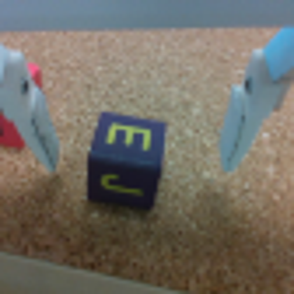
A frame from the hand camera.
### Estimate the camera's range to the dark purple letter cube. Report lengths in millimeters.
174 millimeters

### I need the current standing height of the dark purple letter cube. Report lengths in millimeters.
35 millimeters

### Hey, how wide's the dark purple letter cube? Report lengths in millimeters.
34 millimeters

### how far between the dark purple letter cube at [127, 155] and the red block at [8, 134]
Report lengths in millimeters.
76 millimeters

